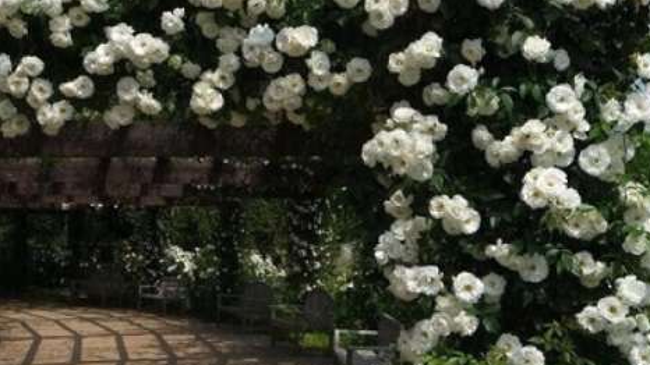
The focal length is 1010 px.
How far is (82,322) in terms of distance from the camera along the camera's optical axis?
15204 mm

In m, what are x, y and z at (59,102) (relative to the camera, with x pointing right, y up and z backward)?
(-1.14, 0.35, -4.30)

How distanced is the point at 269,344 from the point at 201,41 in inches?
342

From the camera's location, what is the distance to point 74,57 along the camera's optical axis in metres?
4.34

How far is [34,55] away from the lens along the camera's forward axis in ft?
14.3

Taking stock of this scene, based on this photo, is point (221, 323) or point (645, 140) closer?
point (645, 140)

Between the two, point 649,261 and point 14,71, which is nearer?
point 649,261

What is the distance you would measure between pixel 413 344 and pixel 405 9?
120 cm

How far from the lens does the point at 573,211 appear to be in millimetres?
3383

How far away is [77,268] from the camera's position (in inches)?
809

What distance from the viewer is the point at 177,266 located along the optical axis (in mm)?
17272

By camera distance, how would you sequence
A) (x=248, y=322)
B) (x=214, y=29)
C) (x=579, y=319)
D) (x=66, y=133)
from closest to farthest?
(x=579, y=319) < (x=214, y=29) < (x=66, y=133) < (x=248, y=322)

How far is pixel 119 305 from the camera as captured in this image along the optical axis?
1799cm

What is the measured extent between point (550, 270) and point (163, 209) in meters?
15.5

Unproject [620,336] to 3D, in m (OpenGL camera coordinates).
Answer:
(0.99, -0.52, -3.44)

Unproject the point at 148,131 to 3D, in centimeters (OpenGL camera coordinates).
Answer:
(-85, 25, -484)

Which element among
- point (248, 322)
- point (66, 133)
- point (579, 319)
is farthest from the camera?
point (248, 322)

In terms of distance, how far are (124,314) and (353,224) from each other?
1306 centimetres

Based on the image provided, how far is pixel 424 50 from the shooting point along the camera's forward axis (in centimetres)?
361

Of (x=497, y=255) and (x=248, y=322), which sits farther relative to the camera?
(x=248, y=322)

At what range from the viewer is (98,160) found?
999cm

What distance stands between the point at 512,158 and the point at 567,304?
1.82 feet

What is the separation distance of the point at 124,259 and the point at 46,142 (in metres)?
13.5
